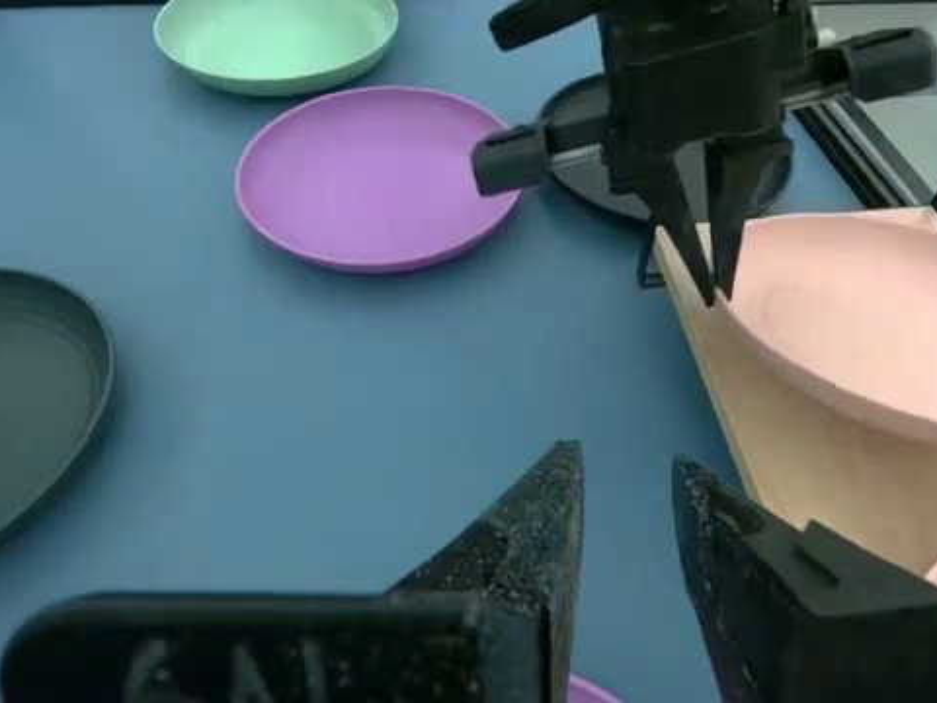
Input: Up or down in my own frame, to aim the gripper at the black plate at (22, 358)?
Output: down
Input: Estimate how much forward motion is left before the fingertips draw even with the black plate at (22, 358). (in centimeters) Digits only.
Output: 22.1
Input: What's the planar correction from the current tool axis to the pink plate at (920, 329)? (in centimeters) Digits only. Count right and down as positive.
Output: (17.9, 4.7)
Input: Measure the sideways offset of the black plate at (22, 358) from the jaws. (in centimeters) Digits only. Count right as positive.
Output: -30.2
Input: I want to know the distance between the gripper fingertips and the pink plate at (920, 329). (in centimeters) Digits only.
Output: 28.5
